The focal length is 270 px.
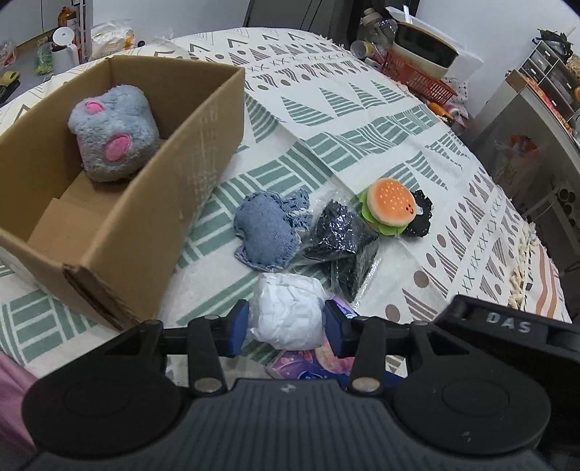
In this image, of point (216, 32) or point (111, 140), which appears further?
point (216, 32)

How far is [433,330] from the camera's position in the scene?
85mm

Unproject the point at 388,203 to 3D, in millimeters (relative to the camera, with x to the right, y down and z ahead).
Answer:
(86, -32, 216)

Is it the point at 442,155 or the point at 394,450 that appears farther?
the point at 442,155

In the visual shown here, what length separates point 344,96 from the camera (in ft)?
1.259

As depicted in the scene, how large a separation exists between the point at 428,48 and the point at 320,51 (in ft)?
0.816

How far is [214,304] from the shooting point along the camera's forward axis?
0.583 feet

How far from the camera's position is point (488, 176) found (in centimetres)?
41.1

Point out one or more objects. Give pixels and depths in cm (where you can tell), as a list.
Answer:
- crumpled white paper ball (288, 312): 13.5 cm
- black scrunchie (423, 217): 25.6 cm
- denim plush (265, 232): 19.3 cm
- burger plush (390, 208): 21.4 cm
- cabinet (526, 127)
- red basket (417, 73): 46.8 cm

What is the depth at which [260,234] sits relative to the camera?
0.194 m

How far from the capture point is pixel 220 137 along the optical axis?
180mm

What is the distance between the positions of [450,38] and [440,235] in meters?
0.665

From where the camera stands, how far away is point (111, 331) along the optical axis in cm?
14.2

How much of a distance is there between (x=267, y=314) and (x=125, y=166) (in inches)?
6.23

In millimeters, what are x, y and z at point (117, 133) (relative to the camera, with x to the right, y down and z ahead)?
(-126, -81, 160)

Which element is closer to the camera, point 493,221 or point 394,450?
point 394,450

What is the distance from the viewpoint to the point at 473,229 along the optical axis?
317mm

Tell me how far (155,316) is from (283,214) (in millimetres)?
116
